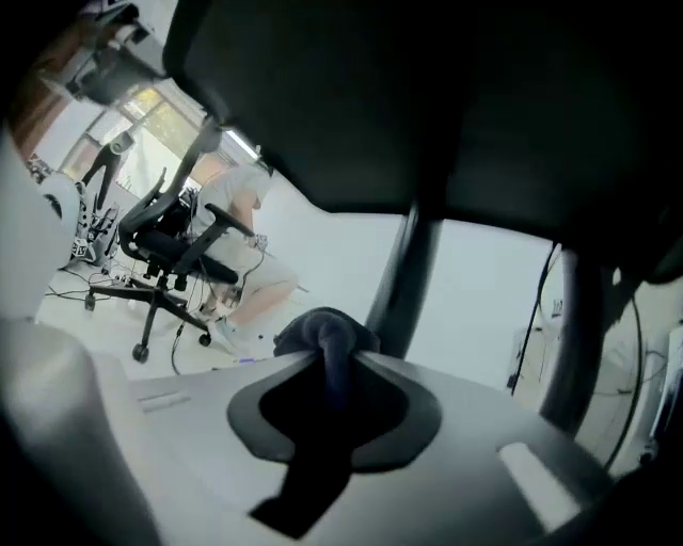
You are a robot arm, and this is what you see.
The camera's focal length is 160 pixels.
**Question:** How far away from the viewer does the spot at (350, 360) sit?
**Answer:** Around 9.4 centimetres.

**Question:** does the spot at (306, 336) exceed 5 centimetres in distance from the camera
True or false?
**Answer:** True.

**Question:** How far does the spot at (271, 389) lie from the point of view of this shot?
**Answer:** Around 5.3 centimetres.

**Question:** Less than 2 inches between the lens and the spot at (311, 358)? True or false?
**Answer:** False.

